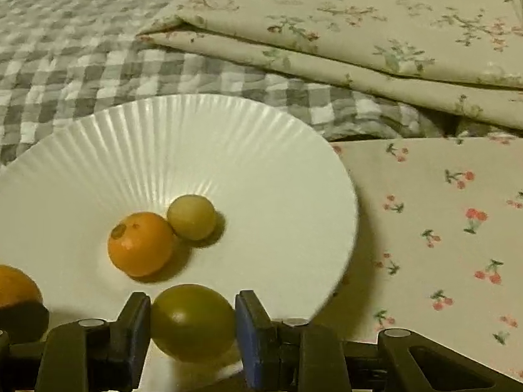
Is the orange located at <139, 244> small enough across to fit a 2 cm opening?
No.
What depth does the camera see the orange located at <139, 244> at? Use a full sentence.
From the lens, the orange located at <139, 244> is about 23.5 cm away.
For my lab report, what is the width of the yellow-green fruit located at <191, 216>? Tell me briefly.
The yellow-green fruit located at <191, 216> is roughly 2.5 cm across.
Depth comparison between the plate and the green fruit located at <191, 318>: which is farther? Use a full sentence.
For the plate versus the green fruit located at <191, 318>, the deeper object is the plate.
